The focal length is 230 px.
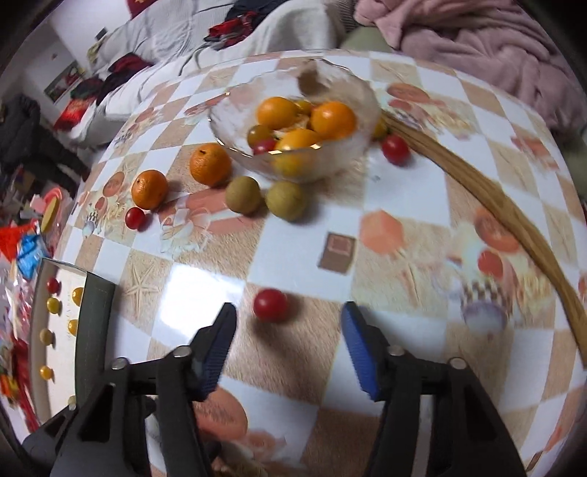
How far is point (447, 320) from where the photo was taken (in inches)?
4.27

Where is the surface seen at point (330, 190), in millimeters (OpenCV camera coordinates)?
(30, -43, 157)

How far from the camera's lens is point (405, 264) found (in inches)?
4.99

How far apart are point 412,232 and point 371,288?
0.048 metres

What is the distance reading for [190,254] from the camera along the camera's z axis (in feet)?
0.532

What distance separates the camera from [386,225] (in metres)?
0.139

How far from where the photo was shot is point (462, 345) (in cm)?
10.0

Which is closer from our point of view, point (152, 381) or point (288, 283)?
point (152, 381)

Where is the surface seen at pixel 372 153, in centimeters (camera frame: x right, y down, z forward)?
(6.9, -7.9, 16.2)

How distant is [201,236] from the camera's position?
16.6 cm

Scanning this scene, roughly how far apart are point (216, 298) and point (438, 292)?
145 millimetres

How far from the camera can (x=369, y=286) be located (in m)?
0.128

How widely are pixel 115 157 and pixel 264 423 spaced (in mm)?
404

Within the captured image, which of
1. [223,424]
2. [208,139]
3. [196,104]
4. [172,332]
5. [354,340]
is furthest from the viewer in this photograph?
[196,104]

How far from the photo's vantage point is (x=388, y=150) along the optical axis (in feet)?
0.478

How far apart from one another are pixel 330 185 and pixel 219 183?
94 millimetres
